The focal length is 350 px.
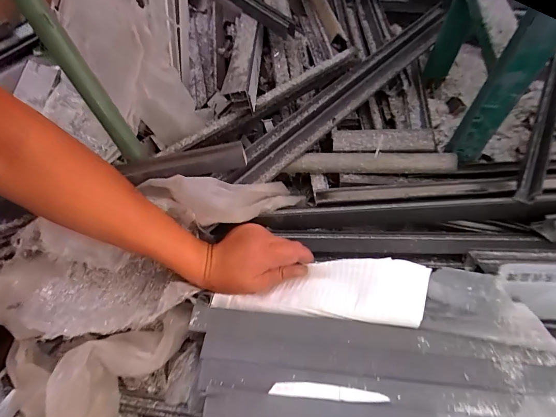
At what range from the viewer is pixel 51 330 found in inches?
13.92

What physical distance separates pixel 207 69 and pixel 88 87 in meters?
0.301

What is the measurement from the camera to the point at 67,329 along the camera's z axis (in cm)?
35.6

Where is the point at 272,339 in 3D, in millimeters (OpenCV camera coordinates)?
(-6, 127, 333)

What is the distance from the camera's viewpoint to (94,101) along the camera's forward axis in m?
0.389

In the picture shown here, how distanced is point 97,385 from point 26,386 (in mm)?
74

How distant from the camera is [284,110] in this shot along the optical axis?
1.772ft

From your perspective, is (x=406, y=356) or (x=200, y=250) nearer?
(x=406, y=356)

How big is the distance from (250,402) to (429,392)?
6.20 inches

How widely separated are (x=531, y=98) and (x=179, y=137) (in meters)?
0.603

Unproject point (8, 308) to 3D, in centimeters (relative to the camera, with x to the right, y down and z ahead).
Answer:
(-30.8, 11.4, 39.8)

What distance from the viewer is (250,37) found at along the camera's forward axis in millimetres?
585

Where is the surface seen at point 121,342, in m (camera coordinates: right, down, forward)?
(-0.168, 0.144, 0.371)

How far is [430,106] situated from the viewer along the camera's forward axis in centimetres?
59.0

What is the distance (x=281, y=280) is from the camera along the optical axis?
0.386 meters

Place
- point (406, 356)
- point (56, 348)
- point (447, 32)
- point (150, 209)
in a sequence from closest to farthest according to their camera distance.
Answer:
1. point (406, 356)
2. point (150, 209)
3. point (56, 348)
4. point (447, 32)

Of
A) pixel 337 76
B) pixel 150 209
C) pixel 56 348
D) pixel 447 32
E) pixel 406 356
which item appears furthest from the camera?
pixel 447 32

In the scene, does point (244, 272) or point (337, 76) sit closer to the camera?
point (244, 272)

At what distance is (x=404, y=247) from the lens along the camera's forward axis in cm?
42.9

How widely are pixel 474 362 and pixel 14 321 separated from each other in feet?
1.637

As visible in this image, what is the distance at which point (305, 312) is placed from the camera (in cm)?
35.8

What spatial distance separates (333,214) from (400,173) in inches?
4.58

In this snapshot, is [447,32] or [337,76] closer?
[337,76]
